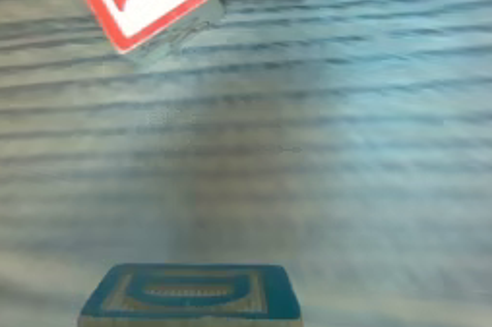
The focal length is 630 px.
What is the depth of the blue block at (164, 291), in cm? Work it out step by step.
Physical size ≈ 3.1 cm
Edge pixels: (95, 291), (293, 291)
Apparent size = 293 - 95 = 198 px
Distance = focal length · physical size / apparent size = 630 · 3.1 / 198 = 9.9 cm
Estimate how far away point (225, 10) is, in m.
0.189
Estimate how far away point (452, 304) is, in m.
0.182
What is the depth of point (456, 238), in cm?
18.2
